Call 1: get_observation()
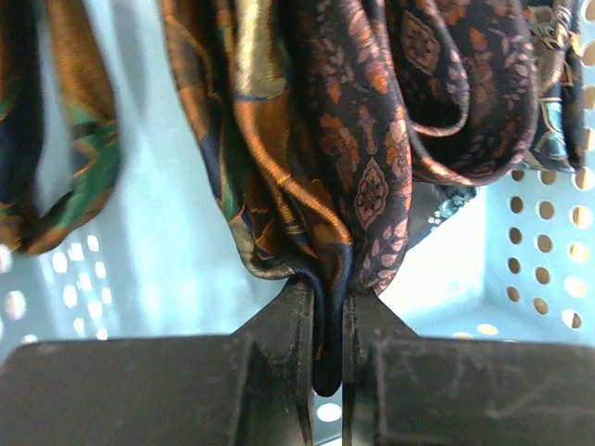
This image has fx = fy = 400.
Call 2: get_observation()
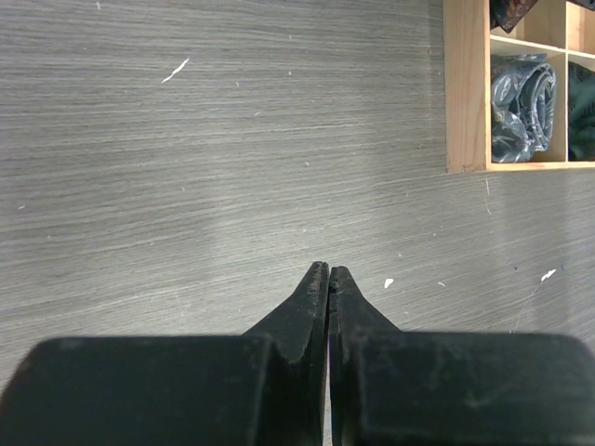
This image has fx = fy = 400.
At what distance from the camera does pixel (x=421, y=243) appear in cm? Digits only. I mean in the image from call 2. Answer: 37.0
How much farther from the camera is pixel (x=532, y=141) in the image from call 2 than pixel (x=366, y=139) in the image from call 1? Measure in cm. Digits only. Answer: 23.9
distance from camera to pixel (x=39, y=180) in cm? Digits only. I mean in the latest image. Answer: 25.4
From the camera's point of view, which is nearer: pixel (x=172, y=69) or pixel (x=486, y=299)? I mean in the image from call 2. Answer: pixel (x=172, y=69)
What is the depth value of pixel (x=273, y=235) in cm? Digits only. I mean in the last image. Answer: 31.4
